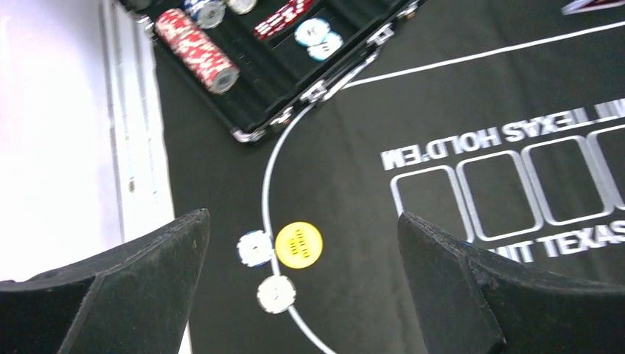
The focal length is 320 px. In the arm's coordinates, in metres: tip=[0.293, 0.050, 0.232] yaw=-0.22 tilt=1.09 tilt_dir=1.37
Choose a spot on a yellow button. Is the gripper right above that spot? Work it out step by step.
Yellow button: pixel (298, 239)
Spot straight below the gripper: (312, 236)
Gap right in the picture ≈ -0.017 m
Gap up in the picture ≈ -0.004 m
Picture right, in the arm's axes = (cos(yaw), sin(yaw)) = (cos(-0.22), sin(-0.22)) = (0.976, -0.218)
Picture up, in the arm's axes = (-sin(yaw), cos(yaw)) = (0.218, 0.976)
Move = gap right · picture right + gap up · picture up = -0.017 · (0.976, -0.218) + (-0.004) · (0.218, 0.976) = (-0.017, 0.000) m
Target = tip + move = (0.293, 0.050) + (-0.017, 0.000) = (0.276, 0.050) m
Distance to move = √((-0.017)² + 0.000²) = 0.017 m
Lined up (within 0.02 m)? 0.017 < 0.02, so yes
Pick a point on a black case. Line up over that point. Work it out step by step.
Black case: pixel (287, 81)
Spot straight below the gripper: (312, 236)
Gap right in the picture ≈ -0.028 m
Gap up in the picture ≈ 0.179 m
Picture right, in the arm's axes = (cos(yaw), sin(yaw)) = (cos(-0.22), sin(-0.22)) = (0.976, -0.218)
Picture up, in the arm's axes = (-sin(yaw), cos(yaw)) = (0.218, 0.976)
Move = gap right · picture right + gap up · picture up = -0.028 · (0.976, -0.218) + 0.179 · (0.218, 0.976) = (0.012, 0.181) m
Target = tip + move = (0.293, 0.050) + (0.012, 0.181) = (0.305, 0.231) m
Distance to move = √(0.012² + 0.181²) = 0.181 m
Already lined up (within 0.02 m)? 0.181 ≥ 0.02, so no
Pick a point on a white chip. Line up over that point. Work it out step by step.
White chip: pixel (276, 287)
Spot straight below the gripper: (312, 236)
Gap right in the picture ≈ -0.040 m
Gap up in the picture ≈ -0.057 m
Picture right, in the arm's axes = (cos(yaw), sin(yaw)) = (cos(-0.22), sin(-0.22)) = (0.976, -0.218)
Picture up, in the arm's axes = (-sin(yaw), cos(yaw)) = (0.218, 0.976)
Move = gap right · picture right + gap up · picture up = -0.040 · (0.976, -0.218) + (-0.057) · (0.218, 0.976) = (-0.051, -0.047) m
Target = tip + move = (0.293, 0.050) + (-0.051, -0.047) = (0.242, 0.003) m
Distance to move = √((-0.051)² + (-0.047)²) = 0.069 m
Already lined up (within 0.02 m)? 0.069 ≥ 0.02, so no
